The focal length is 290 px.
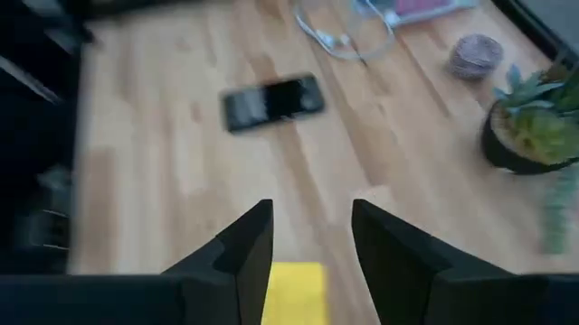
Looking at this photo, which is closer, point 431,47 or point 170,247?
point 170,247

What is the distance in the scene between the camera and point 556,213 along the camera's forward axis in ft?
1.114

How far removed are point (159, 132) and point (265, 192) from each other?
0.652ft

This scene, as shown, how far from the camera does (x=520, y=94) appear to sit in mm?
331

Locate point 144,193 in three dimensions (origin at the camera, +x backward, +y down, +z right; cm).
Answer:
(-40.5, 4.2, -20.0)

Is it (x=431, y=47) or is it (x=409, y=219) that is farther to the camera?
(x=431, y=47)

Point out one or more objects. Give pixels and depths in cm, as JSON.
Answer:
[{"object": "cloth", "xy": [296, 292], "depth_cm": 30.6}]

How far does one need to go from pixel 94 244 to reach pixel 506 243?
19.84 inches

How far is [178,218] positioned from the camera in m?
0.383

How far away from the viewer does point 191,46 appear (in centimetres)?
54.1

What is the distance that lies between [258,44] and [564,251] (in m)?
0.523

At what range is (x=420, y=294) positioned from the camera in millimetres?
63

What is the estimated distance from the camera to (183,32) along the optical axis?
22.17 inches

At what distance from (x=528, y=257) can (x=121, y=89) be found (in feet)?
2.062

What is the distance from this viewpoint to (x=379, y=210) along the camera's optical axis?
0.093 m

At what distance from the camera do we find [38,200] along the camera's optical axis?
15.47 inches

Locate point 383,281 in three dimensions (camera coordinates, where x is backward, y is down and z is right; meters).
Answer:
(-0.080, 0.032, 0.026)
